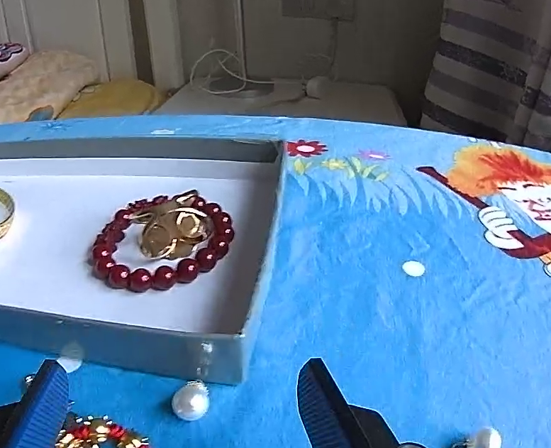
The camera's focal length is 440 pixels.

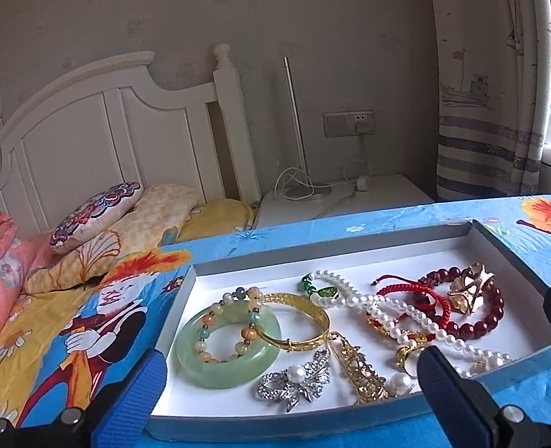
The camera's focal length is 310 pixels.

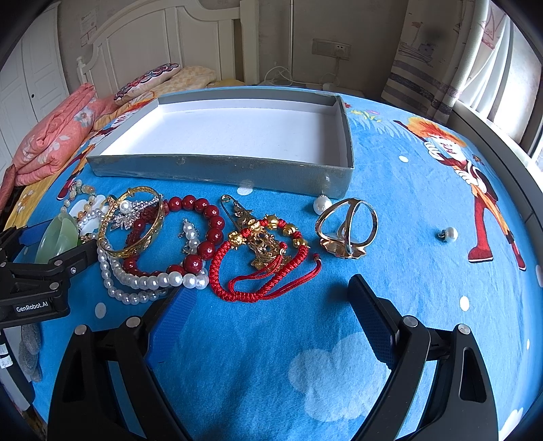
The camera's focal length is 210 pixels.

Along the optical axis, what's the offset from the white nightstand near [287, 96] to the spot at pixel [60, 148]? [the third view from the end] -622 mm.
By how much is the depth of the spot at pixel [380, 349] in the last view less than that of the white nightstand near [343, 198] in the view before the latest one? 820 mm.
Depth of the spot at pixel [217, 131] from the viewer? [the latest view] 225 mm.
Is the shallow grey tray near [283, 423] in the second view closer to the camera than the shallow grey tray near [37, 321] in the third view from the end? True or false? True.
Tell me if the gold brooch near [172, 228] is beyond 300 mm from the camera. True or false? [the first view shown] False.
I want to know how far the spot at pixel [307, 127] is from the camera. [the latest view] 226 mm.
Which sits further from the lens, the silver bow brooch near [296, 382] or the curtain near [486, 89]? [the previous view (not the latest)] The curtain.
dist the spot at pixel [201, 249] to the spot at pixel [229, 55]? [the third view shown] 1109 mm.
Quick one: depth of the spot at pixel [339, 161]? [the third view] 184 mm.
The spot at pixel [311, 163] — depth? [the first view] 334 mm.
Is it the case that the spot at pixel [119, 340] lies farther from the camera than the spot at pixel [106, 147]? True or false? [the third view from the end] False.
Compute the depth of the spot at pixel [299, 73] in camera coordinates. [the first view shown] 1053 mm.
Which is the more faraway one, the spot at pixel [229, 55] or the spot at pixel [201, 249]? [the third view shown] The spot at pixel [229, 55].
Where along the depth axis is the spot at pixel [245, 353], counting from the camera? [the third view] 95 mm.
